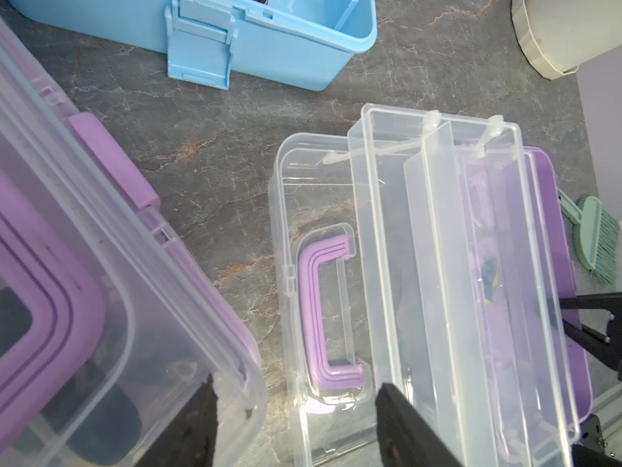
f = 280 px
The side-to-side move that centers the gripper on the lid at 63,322 is 0.073 meters left.
Counting only the direction the gripper points, the lid at 63,322 is ahead of the jaw tips by 0.007 meters.
In the gripper's camera frame, the direction toward the lid at 63,322 is up.
